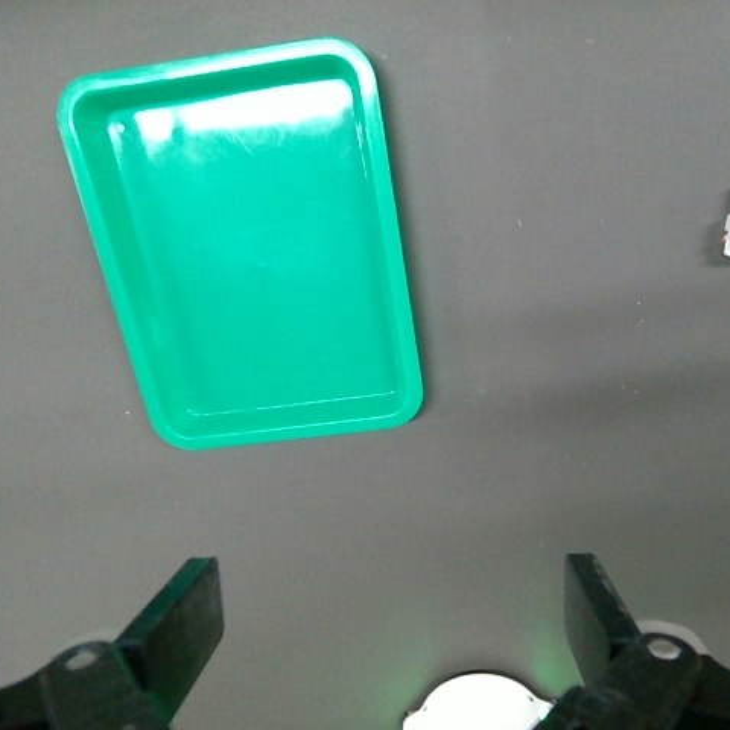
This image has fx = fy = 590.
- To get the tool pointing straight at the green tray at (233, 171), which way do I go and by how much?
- left: 16.3 cm, then up: 20.5 cm
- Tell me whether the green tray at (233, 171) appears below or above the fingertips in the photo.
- above
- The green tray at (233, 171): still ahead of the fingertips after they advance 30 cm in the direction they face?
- yes
